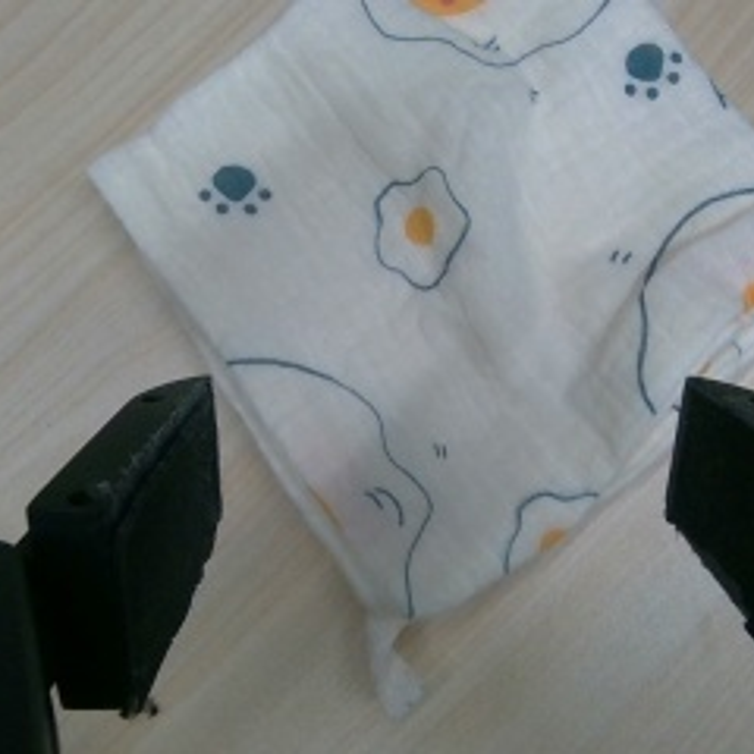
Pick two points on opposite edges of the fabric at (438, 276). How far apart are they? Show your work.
True size ≈ 15.5 cm
Endpoints: (255, 432), (694, 60)
Size in the image = √((694 − 255)² + (432 − 60)²) = 575 px
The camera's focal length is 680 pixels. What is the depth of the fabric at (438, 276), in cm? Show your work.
Depth = focal length × true size ÷ size in the image = 680 × 15.5 ÷ 575 = 18.3 cm
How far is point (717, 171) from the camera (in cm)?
18.5
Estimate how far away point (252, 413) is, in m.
0.187
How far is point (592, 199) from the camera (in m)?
0.189
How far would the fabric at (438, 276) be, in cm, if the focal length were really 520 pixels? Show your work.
Depth = focal length × true size ÷ size in the image = 520 × 15.5 ÷ 575 = 14.0 cm
